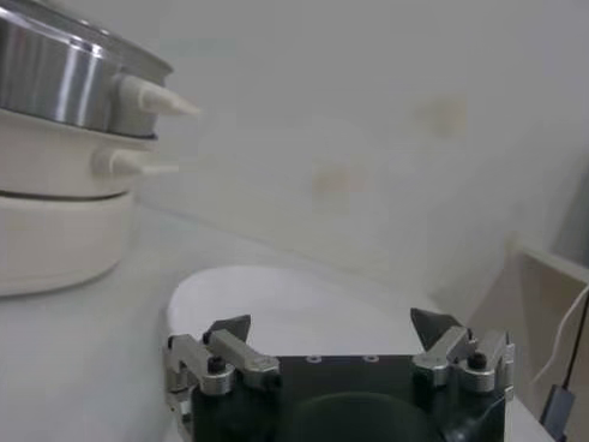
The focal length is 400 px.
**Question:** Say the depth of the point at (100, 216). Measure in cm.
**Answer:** 35.9

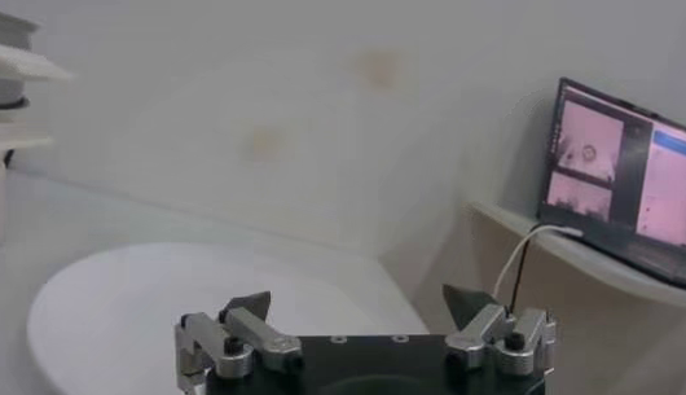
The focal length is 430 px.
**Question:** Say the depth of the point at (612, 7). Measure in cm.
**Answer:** 77.6

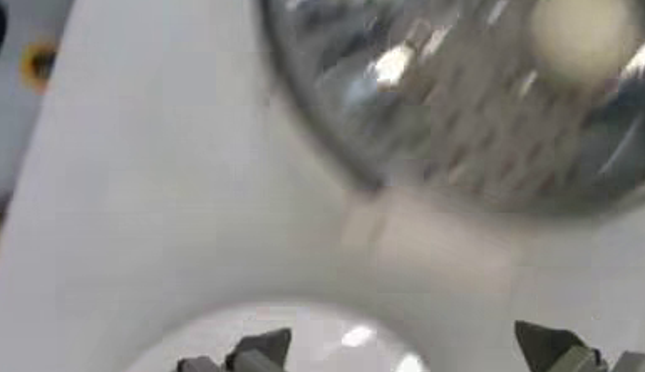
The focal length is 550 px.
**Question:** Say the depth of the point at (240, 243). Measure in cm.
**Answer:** 46.2

